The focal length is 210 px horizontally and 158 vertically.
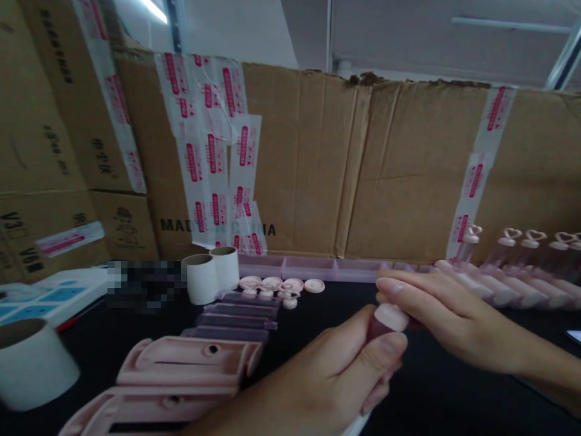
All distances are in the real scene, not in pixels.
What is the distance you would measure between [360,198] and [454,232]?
9.23 inches

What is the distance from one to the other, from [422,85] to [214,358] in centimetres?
58.7

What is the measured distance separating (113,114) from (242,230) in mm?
315

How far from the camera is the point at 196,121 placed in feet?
1.250

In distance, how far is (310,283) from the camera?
1.330ft

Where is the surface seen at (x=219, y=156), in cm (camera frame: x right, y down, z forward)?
(-11.9, -14.2, 39.9)

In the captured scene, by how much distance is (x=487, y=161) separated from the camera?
34.1 centimetres

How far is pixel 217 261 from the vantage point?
376 millimetres

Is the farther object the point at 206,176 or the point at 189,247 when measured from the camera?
the point at 189,247

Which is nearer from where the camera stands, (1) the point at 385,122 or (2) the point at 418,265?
(1) the point at 385,122

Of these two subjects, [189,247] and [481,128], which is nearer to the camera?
[481,128]

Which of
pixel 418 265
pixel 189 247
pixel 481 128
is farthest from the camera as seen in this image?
pixel 189 247

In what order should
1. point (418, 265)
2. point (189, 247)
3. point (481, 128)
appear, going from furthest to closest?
point (189, 247)
point (418, 265)
point (481, 128)

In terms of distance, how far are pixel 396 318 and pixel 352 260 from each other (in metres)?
0.338

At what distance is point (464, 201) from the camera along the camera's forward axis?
0.375 m

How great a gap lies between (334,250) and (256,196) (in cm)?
22.1

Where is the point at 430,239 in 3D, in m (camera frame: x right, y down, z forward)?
(0.307, 0.061, 0.411)

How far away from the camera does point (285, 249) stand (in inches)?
18.42

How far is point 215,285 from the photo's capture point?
38.4 centimetres

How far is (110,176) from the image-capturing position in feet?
1.444

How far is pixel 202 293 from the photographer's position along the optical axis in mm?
370

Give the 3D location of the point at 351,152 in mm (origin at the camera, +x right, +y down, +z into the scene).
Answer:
(112, -157, 368)

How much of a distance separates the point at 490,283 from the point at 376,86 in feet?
1.693
